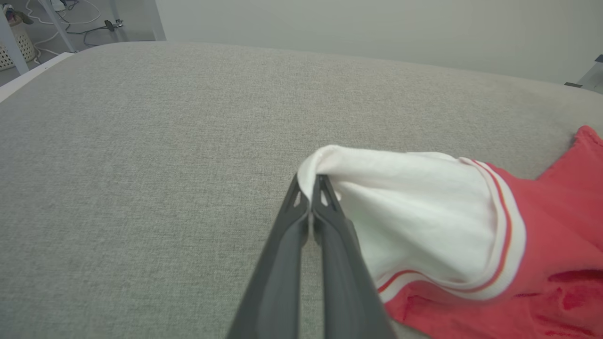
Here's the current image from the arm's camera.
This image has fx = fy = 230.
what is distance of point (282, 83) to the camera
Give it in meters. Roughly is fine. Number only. 0.28
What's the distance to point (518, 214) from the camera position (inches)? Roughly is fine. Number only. 4
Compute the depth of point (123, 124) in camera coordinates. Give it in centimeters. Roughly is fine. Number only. 21
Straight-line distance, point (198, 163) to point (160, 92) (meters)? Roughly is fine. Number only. 0.12
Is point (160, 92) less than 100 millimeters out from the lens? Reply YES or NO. NO
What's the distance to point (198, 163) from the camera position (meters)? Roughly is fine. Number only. 0.19
